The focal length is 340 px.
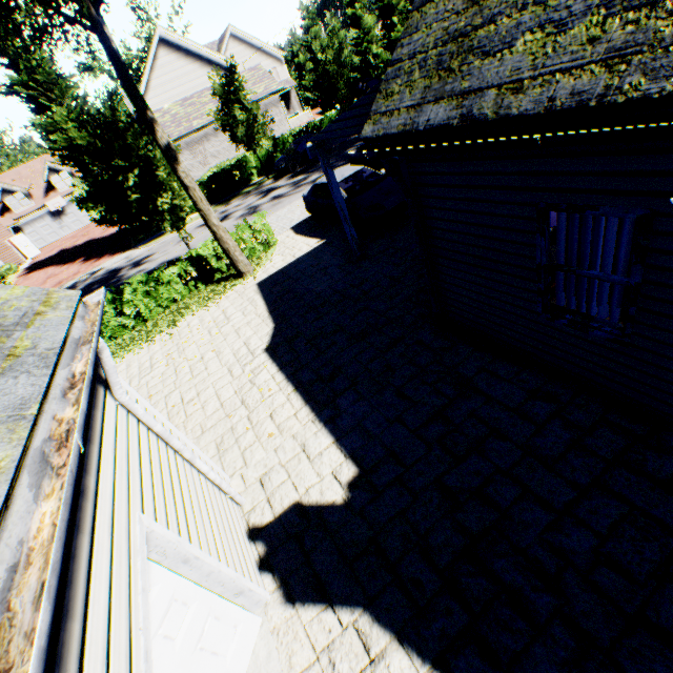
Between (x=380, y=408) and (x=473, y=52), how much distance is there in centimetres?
471

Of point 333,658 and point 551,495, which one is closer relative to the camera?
point 333,658

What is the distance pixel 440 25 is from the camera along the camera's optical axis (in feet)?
13.5

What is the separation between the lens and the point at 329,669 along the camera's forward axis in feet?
11.0

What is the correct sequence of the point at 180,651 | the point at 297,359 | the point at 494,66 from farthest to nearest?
the point at 297,359 > the point at 494,66 > the point at 180,651

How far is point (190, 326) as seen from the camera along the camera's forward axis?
1078 cm

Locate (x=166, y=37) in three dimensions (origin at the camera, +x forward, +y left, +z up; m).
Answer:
(30.09, 15.19, 26.76)

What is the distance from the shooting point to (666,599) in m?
2.89

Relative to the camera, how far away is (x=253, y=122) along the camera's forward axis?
23.2 m

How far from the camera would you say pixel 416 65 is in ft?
14.1

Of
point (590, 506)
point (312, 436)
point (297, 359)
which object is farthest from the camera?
point (297, 359)

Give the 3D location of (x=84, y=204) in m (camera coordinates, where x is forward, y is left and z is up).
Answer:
(23.62, 17.68, 9.27)

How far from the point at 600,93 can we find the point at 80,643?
470 cm

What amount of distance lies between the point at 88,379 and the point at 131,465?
1.15m

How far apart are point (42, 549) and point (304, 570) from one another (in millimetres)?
3381

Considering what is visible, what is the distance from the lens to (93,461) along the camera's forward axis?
267cm

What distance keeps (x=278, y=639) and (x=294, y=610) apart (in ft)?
0.98

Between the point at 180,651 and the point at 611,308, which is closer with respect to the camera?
the point at 180,651

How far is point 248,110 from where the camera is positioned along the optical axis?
2255 cm

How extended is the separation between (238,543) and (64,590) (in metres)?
2.77

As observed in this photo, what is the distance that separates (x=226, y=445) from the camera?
6199mm

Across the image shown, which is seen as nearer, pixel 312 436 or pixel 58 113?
pixel 312 436

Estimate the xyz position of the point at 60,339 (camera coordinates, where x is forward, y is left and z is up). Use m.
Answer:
(2.92, 2.40, -0.02)
